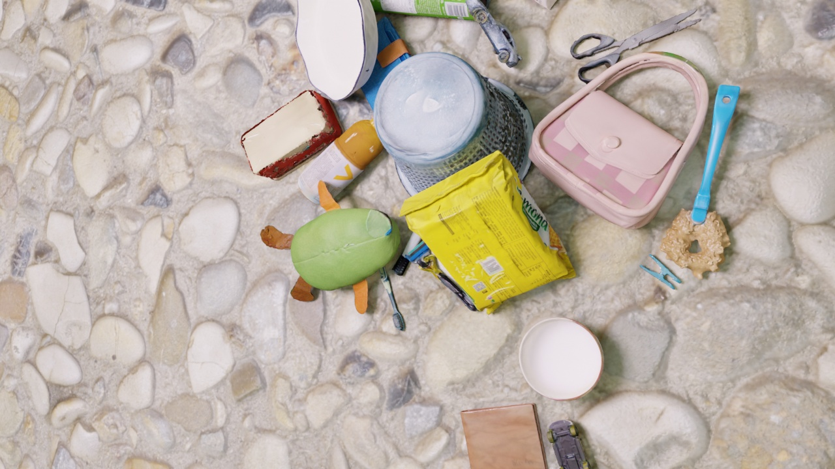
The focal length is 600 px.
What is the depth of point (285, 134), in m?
0.989
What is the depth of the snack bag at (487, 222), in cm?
81.5
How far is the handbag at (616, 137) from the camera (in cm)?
81.9
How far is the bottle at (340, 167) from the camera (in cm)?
98.8
